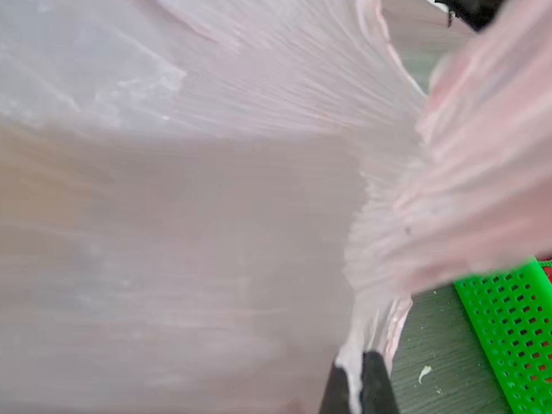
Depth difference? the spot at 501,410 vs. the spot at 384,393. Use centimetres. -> approx. 18.7 cm
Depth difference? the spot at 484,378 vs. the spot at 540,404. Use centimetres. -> approx. 4.1 cm
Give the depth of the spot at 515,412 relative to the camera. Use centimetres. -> approx. 26.3 cm
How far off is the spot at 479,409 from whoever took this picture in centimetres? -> approx. 26.3 cm
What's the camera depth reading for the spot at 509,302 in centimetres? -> approx. 24.7 cm
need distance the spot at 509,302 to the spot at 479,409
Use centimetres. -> approx. 7.8 cm
